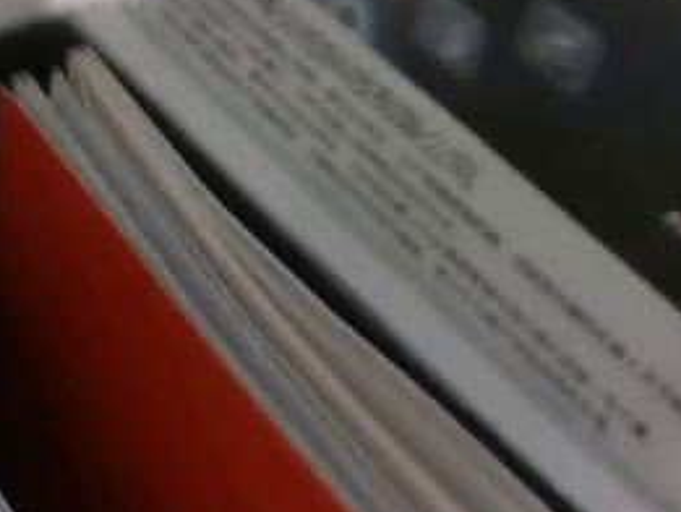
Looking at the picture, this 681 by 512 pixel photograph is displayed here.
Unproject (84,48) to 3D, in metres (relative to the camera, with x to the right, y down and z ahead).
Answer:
(-0.068, -0.055, 0.420)

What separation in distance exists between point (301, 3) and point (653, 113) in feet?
0.324

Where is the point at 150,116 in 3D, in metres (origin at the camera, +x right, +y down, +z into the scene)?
(-0.048, -0.035, 0.398)

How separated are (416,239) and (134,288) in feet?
0.229

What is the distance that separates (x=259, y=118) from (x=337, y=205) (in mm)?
31

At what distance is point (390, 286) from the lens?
0.386 metres

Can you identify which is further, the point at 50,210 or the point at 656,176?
the point at 50,210

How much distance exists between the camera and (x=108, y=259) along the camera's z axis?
366mm

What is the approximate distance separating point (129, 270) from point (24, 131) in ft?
0.177

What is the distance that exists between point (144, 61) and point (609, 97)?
5.57 inches

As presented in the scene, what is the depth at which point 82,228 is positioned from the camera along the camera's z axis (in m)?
0.373

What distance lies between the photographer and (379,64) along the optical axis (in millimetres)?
366

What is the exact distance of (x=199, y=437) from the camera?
0.353 metres

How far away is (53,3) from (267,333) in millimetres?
128

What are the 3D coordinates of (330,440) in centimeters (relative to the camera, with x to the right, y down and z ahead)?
(-0.2, 3.8, 32.8)

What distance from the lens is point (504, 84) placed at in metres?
0.342

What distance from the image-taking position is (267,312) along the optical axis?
13.77 inches

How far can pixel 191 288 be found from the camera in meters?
0.357

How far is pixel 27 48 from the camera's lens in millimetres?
422
